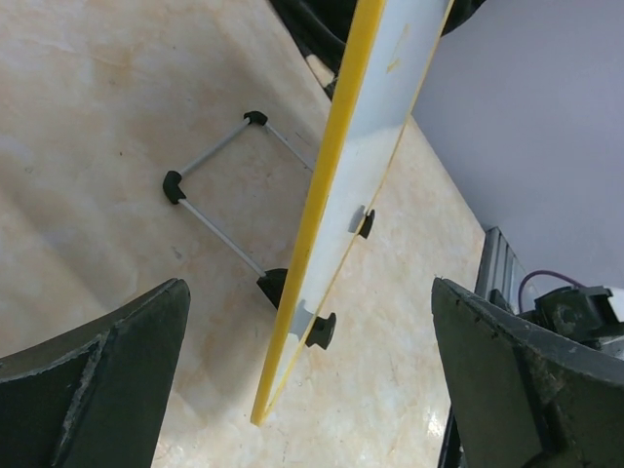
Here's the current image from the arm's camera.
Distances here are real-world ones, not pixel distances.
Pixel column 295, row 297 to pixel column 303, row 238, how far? about 3.0 centimeters
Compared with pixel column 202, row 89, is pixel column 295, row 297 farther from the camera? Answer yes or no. no
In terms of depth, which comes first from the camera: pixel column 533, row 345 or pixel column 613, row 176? pixel column 533, row 345
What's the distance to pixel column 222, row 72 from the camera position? about 40.3 centimeters
